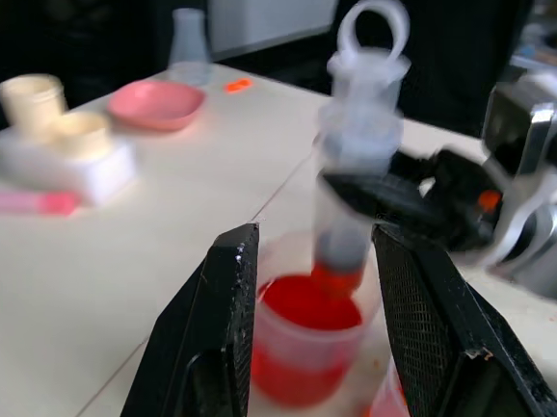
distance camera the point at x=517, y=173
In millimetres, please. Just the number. 184
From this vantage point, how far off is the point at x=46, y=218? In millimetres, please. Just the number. 423
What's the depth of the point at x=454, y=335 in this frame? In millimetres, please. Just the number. 61
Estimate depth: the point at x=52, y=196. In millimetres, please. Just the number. 434
